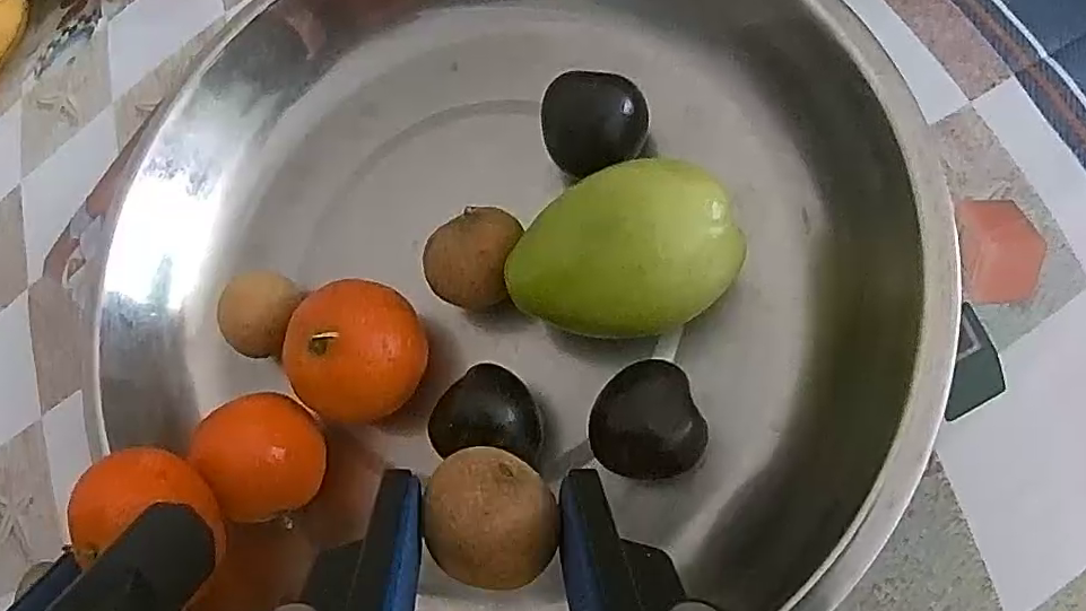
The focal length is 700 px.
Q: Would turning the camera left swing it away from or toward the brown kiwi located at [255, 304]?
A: Toward
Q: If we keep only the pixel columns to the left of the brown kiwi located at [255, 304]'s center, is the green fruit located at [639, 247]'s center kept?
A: No
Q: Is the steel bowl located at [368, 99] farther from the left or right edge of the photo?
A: Right
